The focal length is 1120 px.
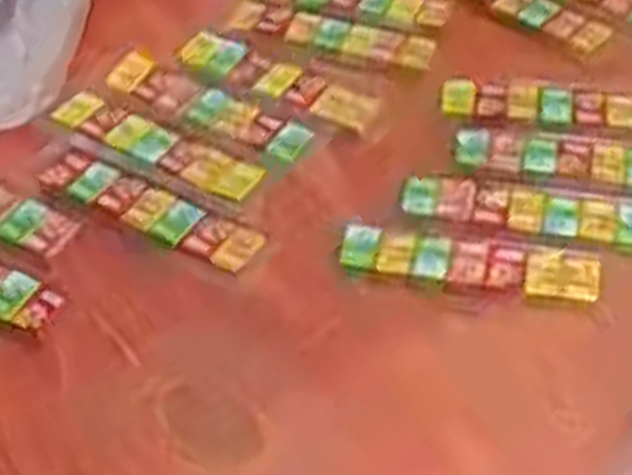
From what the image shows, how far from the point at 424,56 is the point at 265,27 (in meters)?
0.091

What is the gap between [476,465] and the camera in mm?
456

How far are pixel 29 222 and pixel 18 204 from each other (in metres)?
0.013

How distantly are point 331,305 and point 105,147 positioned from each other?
150mm

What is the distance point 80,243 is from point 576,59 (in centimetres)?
29.0

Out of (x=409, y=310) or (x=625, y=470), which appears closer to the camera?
(x=625, y=470)

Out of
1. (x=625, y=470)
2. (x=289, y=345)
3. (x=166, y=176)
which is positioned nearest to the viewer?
(x=625, y=470)

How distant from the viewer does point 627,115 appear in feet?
1.923

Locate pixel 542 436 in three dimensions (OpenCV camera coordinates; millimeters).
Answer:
(93, 82, 460)

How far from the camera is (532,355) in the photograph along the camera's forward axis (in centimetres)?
48.5

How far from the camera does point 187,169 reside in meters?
0.564

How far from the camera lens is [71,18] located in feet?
1.991

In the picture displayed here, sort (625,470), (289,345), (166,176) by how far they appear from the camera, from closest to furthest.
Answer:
(625,470)
(289,345)
(166,176)

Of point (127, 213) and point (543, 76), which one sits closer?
point (127, 213)

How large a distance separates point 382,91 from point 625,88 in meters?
0.132

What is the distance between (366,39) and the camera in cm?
62.6

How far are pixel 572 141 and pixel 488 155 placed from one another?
4.6cm

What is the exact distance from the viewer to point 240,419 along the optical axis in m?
0.474

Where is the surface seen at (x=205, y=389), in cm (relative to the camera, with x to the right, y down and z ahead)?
(-4.7, 6.5, 48.1)

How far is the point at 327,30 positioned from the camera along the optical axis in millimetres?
632

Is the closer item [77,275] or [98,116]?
[77,275]

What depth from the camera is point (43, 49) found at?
598 millimetres

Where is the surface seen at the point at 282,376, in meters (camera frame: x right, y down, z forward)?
(-0.015, 0.061, 0.489)
